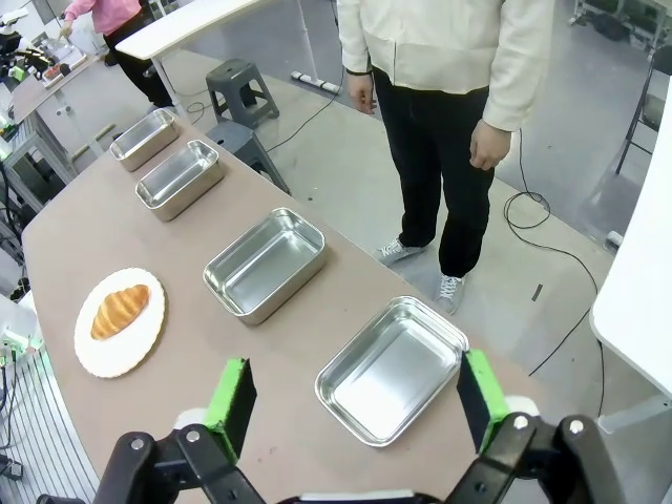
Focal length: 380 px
Can u tell how long the container near column 269, row 263 is
Round it.
approx. 19 cm
Roughly how far is the bread near column 122, row 307 from the plate near column 110, row 357 in the actual scene? Round it.
approx. 9 cm
Between the container near column 269, row 263 and the grey plastic stool near column 229, row 79, what's the distance? Round it.
approx. 178 cm
